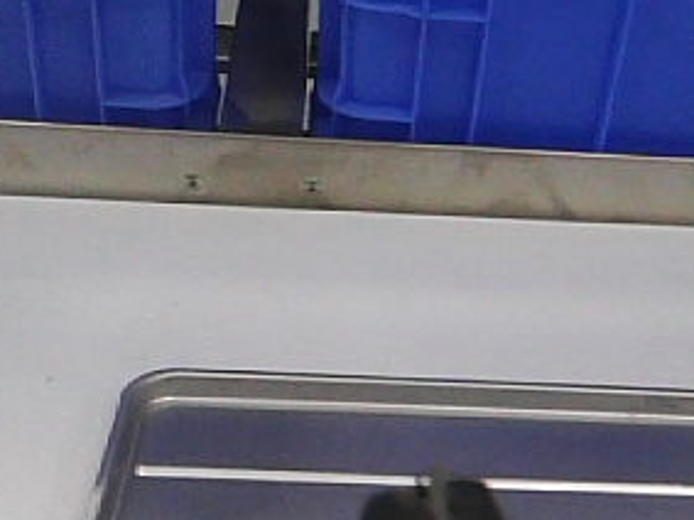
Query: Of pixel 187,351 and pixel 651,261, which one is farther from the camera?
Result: pixel 651,261
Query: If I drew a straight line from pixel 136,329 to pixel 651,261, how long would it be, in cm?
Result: 23.9
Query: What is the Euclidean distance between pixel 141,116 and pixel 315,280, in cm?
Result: 12.5
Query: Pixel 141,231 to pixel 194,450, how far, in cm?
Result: 16.4
